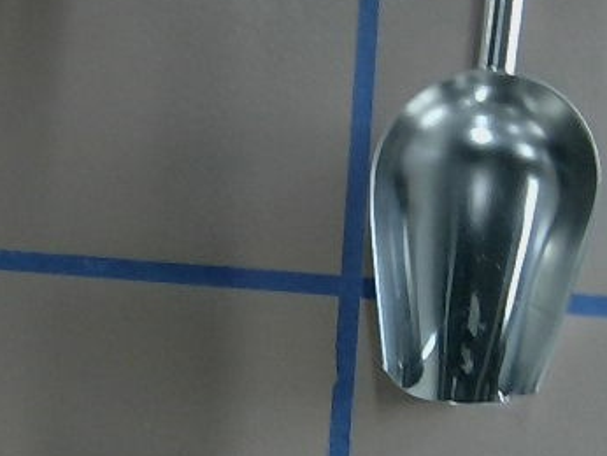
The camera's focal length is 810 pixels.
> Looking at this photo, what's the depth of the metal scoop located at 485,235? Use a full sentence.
The range from the camera to the metal scoop located at 485,235 is 14.1 inches.
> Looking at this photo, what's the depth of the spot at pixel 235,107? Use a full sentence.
The range from the camera to the spot at pixel 235,107 is 15.5 inches.
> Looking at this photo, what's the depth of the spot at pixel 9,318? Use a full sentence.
The range from the camera to the spot at pixel 9,318 is 15.0 inches.
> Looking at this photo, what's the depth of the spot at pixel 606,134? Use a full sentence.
The range from the camera to the spot at pixel 606,134 is 15.5 inches.
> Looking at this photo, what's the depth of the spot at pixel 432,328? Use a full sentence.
The range from the camera to the spot at pixel 432,328 is 14.3 inches.
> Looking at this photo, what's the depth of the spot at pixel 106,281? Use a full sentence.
The range from the camera to the spot at pixel 106,281 is 15.1 inches.
